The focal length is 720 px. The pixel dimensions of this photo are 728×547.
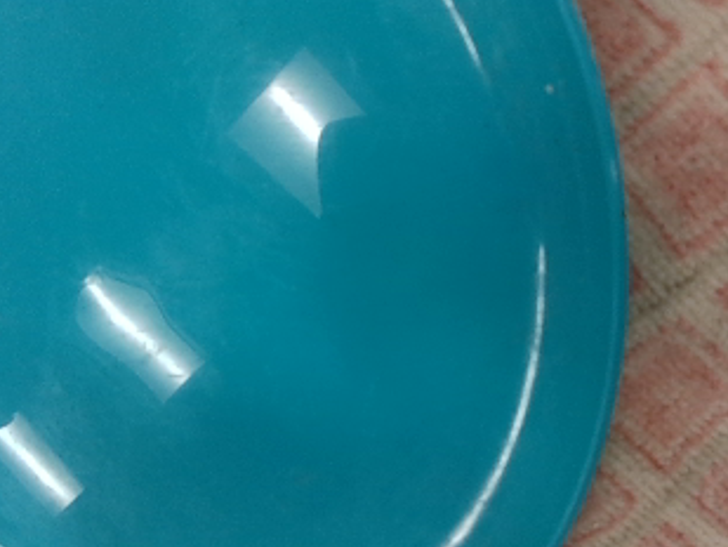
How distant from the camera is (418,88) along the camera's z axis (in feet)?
0.314

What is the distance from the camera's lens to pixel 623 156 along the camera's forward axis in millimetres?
93

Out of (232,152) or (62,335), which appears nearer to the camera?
(232,152)

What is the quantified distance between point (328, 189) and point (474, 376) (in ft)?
0.111

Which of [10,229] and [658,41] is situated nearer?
[658,41]

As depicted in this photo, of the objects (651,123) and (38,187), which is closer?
(651,123)

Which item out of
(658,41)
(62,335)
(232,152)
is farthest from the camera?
(62,335)

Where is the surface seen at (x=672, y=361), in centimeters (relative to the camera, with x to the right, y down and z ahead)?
(4.1, 1.2, 9.6)

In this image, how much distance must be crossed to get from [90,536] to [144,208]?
6.8cm

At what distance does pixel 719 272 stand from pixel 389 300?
4.3 cm

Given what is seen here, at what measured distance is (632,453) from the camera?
0.330 feet

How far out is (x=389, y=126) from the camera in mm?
99

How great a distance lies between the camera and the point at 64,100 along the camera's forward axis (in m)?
0.117

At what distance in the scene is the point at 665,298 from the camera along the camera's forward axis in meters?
0.093

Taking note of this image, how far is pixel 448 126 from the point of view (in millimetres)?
95

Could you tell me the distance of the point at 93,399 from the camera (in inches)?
5.16

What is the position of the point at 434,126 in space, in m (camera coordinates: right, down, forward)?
(0.009, -0.020, 0.096)

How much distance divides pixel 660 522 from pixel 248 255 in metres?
0.072

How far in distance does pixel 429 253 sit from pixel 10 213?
7.6 centimetres

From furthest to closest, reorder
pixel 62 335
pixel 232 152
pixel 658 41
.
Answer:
pixel 62 335 > pixel 232 152 > pixel 658 41

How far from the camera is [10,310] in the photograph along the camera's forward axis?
0.435 feet

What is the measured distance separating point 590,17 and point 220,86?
52 millimetres

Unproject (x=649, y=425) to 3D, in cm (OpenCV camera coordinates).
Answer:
(3.9, 2.1, 9.9)
